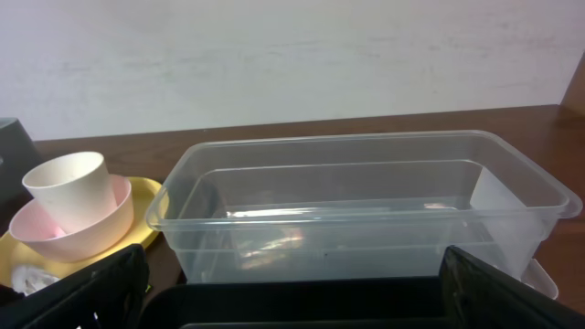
Does the pale pink bowl at column 33, row 228 appear on the right-hand side relative to the gripper? True or false?
false
Tool tip moves 90 millimeters along its heading. Still short of the pale pink bowl at column 33, row 228 afterwards? True or false?
true
